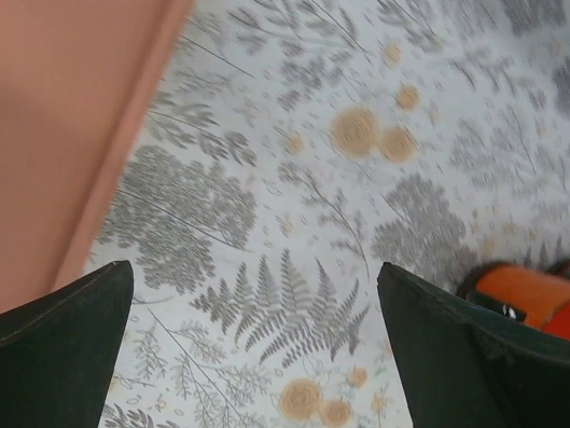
Of the spot at pixel (172, 208) and the spot at pixel (440, 398), nearest the camera position is the spot at pixel (440, 398).
Depth-wise, of the spot at pixel (522, 339) and the spot at pixel (304, 329), the nearer is the spot at pixel (522, 339).
Seen from the camera, the spot at pixel (158, 260) lies at a depth of 31.8 centimeters.
The Euclidean distance from the spot at pixel (522, 339) to the spot at pixel (440, 398) measures 2.9 centimeters.
Measured from the camera, the spot at pixel (569, 189) is 42.7 centimeters away.
Going straight from the spot at pixel (158, 260) to the spot at pixel (304, 329) covers 13.8 centimeters.
